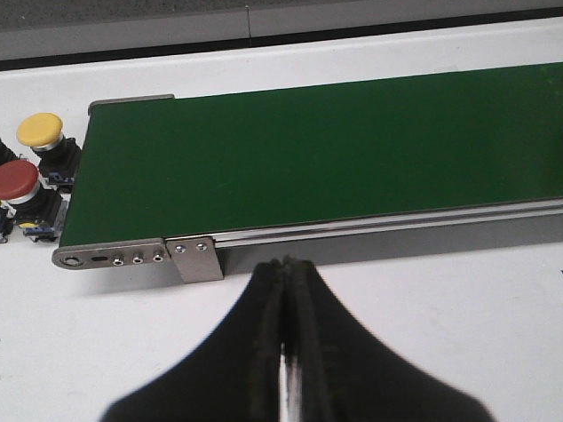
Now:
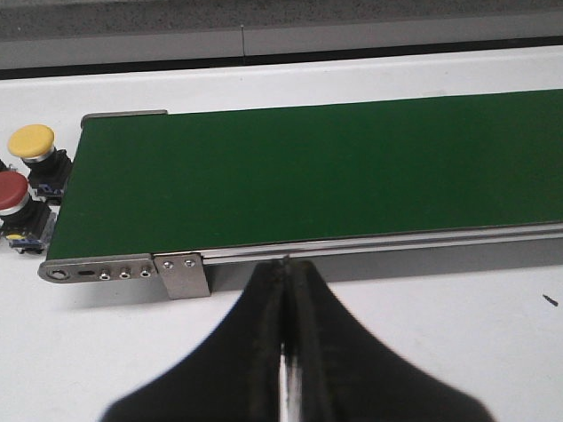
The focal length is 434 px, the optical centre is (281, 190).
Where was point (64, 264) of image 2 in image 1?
[77, 250]
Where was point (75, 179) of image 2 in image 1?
[84, 166]
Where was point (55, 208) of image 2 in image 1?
[66, 196]
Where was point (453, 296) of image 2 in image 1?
[468, 274]
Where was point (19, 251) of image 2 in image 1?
[33, 240]
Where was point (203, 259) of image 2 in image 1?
[215, 243]
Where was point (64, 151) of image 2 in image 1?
[73, 139]
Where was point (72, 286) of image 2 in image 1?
[86, 272]
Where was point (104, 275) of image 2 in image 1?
[117, 261]
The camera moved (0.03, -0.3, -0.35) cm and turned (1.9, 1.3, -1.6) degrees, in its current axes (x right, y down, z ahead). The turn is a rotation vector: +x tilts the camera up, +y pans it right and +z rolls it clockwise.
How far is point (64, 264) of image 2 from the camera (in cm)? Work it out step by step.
Match in image 1: (77, 250)
Lens distortion: small
With the camera's turn undone = (77, 250) rotated by (-1.9, -1.3, 1.6) degrees = (62, 260)
Disparity in y = 260 − 264 = -4 px, too small to triangulate
Depth by eye ≈ 30.7 cm
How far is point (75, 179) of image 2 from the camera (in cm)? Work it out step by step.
Match in image 1: (84, 166)
Lens distortion: small
With the camera's turn undone = (84, 166) rotated by (-1.9, -1.3, 1.6) degrees = (73, 175)
Disparity in y = 175 − 179 = -4 px, too small to triangulate
Depth by eye ≈ 35.8 cm
